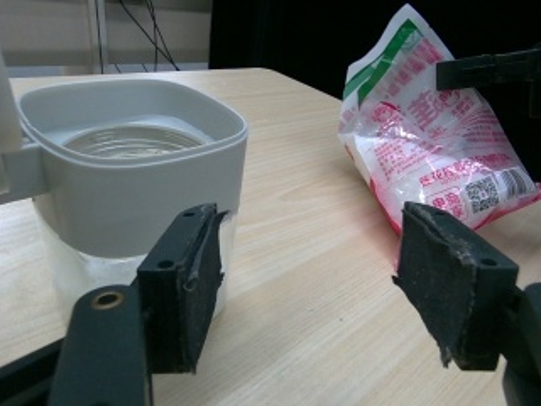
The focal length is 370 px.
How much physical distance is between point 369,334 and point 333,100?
44.1 cm

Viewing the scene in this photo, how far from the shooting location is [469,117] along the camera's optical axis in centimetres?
28.8

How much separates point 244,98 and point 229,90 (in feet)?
0.119

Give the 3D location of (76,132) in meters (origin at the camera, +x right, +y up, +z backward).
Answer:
(-0.080, 0.029, -0.154)

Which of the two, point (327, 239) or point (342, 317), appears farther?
point (327, 239)

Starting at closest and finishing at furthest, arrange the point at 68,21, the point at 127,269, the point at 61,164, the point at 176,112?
1. the point at 61,164
2. the point at 127,269
3. the point at 176,112
4. the point at 68,21

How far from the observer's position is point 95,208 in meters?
0.114

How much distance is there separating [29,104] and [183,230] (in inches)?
3.81

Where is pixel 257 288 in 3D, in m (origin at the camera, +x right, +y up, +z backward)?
(-0.007, -0.049, -0.211)

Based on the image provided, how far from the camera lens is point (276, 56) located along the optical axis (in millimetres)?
1347

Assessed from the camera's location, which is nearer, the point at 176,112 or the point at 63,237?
the point at 63,237

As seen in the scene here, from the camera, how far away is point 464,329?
70 millimetres

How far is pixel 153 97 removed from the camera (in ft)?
0.558

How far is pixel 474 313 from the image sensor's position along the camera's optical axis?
0.069 meters

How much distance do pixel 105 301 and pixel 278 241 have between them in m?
0.184

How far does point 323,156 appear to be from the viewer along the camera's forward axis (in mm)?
383

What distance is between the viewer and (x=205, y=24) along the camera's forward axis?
1640 mm
